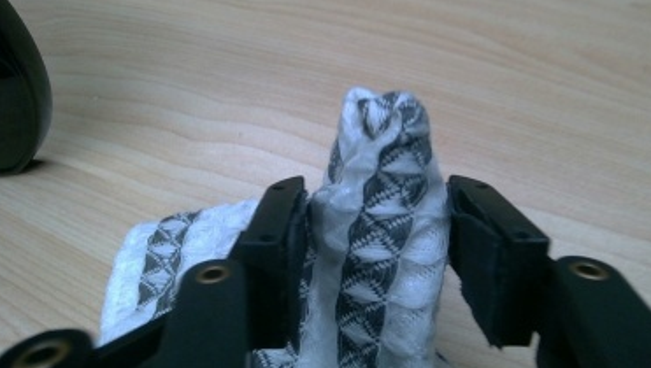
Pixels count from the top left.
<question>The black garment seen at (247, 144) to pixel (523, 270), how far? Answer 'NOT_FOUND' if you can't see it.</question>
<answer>NOT_FOUND</answer>
<question>Depth to the cloth seen at (381, 223), please. Answer 'NOT_FOUND' if you can't see it.</question>
<answer>The camera's distance to the cloth seen at (381, 223) comes out to 8.5 centimeters.</answer>
